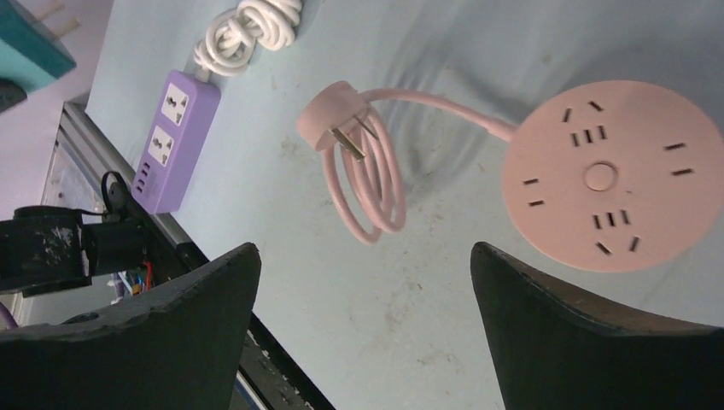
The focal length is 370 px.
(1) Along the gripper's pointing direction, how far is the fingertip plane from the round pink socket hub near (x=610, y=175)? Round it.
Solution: Close to 2 inches.
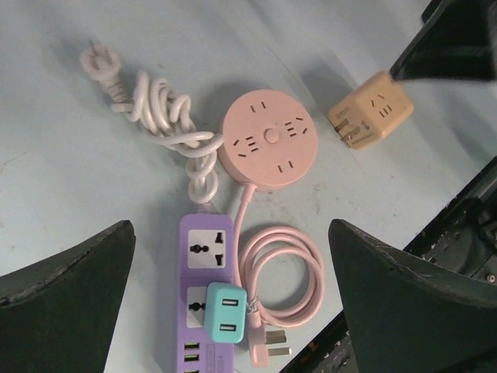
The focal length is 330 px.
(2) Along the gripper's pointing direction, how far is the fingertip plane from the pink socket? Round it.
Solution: Close to 7 inches.
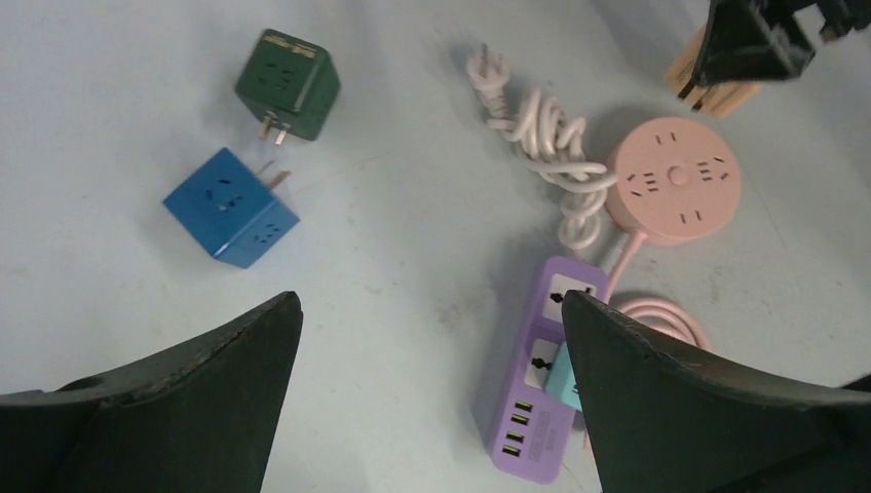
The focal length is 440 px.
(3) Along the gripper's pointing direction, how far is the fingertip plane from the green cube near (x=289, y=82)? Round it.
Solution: Close to 8 inches.
